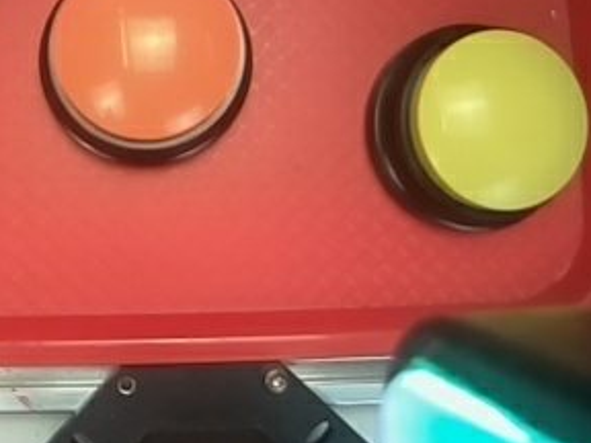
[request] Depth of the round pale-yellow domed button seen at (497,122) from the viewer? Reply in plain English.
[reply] Measured from the camera, the round pale-yellow domed button seen at (497,122) is 28.0 centimetres away.
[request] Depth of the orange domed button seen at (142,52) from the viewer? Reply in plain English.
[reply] Measured from the camera, the orange domed button seen at (142,52) is 24.7 centimetres away.
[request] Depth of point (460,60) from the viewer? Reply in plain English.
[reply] Measured from the camera, point (460,60) is 27.9 centimetres away.
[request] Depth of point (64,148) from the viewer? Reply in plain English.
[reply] Measured from the camera, point (64,148) is 27.3 centimetres away.
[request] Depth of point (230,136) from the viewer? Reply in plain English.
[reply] Measured from the camera, point (230,136) is 29.1 centimetres away.
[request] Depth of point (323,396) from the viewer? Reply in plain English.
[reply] Measured from the camera, point (323,396) is 29.7 centimetres away.
